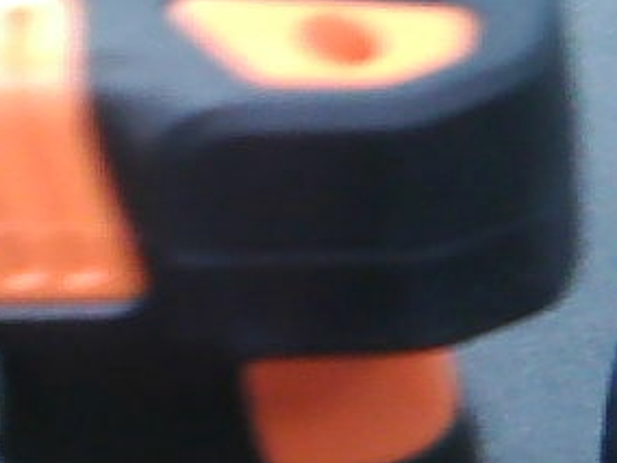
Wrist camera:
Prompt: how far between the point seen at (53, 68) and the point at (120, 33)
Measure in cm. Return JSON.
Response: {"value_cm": 0.5}

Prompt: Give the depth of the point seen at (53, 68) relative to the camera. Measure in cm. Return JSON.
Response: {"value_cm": 6.1}

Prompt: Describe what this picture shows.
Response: A blurry close-up shows a black object with rounded edges and orange parts, in front of a plain blue-grey surface.

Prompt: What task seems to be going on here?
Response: The view is too close and unclear to tell what task, if any, is under way.

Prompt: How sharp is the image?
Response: Blurry and out of focus

